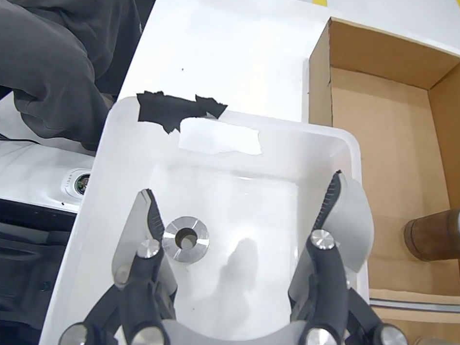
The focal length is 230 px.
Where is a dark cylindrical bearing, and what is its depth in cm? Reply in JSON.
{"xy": [451, 232], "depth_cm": 21.5}
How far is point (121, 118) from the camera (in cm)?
17.4
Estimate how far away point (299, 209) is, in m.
0.267
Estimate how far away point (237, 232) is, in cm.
25.3
